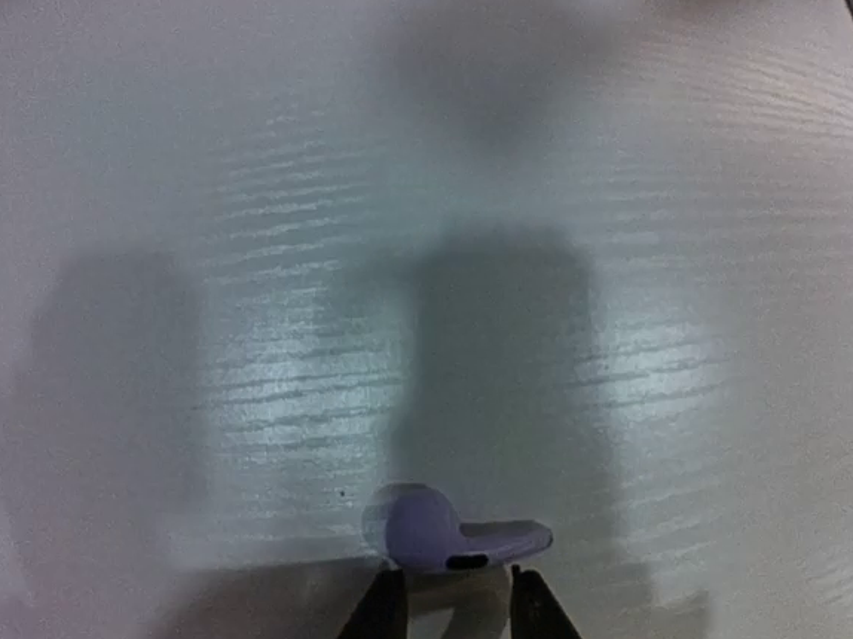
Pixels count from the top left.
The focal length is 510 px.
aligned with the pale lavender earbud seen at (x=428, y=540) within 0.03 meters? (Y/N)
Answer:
Y.
